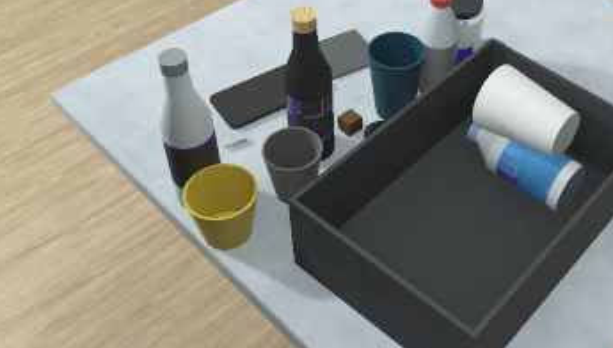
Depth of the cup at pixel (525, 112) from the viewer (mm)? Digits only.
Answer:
985
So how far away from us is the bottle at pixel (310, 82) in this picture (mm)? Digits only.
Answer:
1035
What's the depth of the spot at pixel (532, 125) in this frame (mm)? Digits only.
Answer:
981
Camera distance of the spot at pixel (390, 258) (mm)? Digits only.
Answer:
1032
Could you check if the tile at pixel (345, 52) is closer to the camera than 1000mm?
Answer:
no
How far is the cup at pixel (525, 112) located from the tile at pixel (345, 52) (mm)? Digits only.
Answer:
376
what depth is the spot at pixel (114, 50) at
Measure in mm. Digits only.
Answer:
2511
